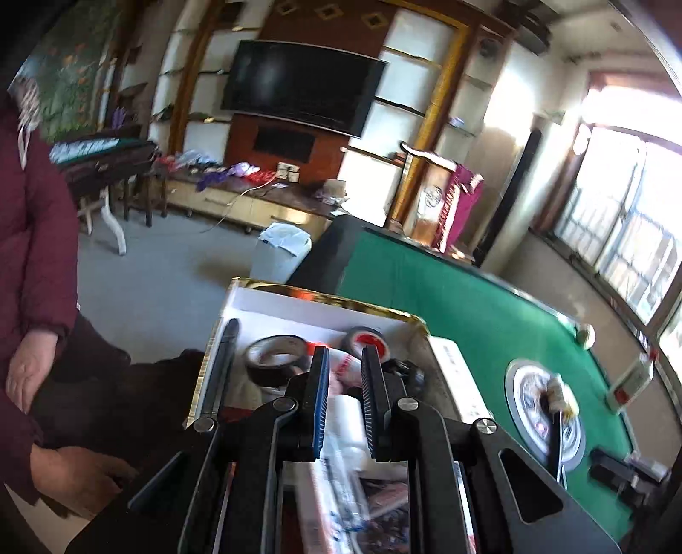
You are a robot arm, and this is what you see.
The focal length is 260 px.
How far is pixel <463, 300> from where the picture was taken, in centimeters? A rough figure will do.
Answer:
47 cm
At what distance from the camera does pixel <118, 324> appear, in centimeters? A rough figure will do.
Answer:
87 cm
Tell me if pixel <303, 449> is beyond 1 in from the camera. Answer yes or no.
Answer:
yes
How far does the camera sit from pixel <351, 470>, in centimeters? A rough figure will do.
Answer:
13 cm
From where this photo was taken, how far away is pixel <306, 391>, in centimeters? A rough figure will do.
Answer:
9 cm
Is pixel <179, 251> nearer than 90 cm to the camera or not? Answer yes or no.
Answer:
no
